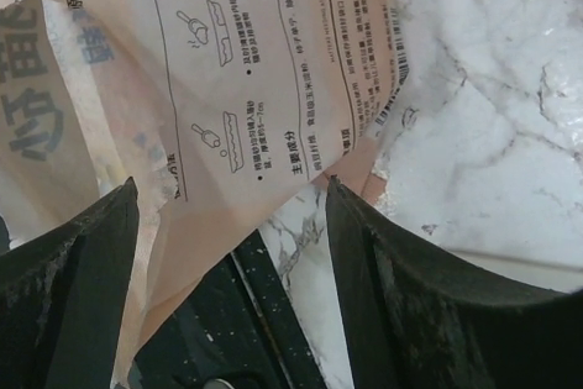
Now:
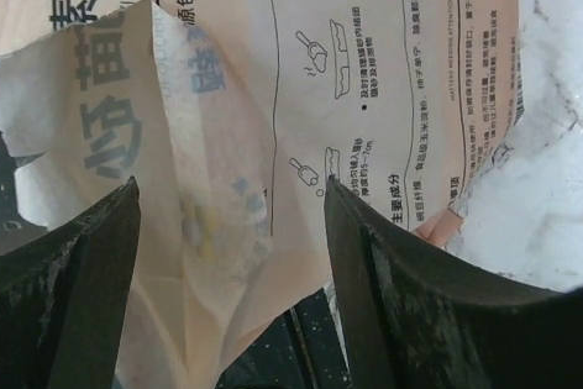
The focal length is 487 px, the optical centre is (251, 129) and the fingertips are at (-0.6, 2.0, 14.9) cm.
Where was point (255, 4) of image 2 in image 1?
out of view
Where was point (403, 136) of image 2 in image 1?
[290, 95]
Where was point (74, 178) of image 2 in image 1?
out of view
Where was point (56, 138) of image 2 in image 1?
out of view
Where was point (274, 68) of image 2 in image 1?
[161, 43]
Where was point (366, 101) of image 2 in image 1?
[250, 67]
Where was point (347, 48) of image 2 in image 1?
[226, 22]
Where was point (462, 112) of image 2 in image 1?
[344, 72]
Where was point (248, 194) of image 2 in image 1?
[149, 146]
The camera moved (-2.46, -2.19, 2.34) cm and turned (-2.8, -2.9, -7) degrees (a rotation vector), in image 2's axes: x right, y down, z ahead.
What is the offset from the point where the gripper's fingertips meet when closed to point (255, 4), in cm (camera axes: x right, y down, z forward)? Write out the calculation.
Match in image 1: out of view, so can't triangulate
Depth ≈ 13.9 cm
Right of the camera = (x - centre x) × depth / focal length = (255 - 251) × 13.9 / 487 = 0.1 cm
Down from the camera = (y - centre y) × depth / focal length = (4 - 129) × 13.9 / 487 = -3.6 cm
From the fingertips = (right, down, depth) - fingertips = (0.1, -3.6, 13.9) - (-0.6, 2.0, 14.9) = (0.7, -5.6, -1.0) cm
If I closed now, would that point be between the fingertips? no
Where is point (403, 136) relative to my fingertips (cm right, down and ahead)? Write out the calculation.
Match in image 1: (290, 95)
Lens distortion: small
With the camera's turn undone = (290, 95) rotated by (2.8, 2.9, 7) degrees = (320, 77)
Disparity in x = 320 - 403 = -83 px
Pixels from centre = 320 - 251 = 69 px
Depth = (focal length × move right - pixels from centre × move ahead) / disparity = (487 × (-2.46) - 69 × 2.34) / (-83) = (-1198.02 - 161.46) / (-83) = -1359.48 / (-83) = 16.4 cm
Right of the camera = (x - centre x) × depth / focal length = (403 - 251) × 16.4 / 487 = 5.1 cm
Down from the camera = (y - centre y) × depth / focal length = (136 - 129) × 16.4 / 487 = 0.2 cm
From the fingertips = (right, down, depth) - fingertips = (5.1, 0.2, 16.4) - (-0.6, 2.0, 14.9) = (5.7, -1.8, 1.5) cm
If I closed now, would that point be between the fingertips? no
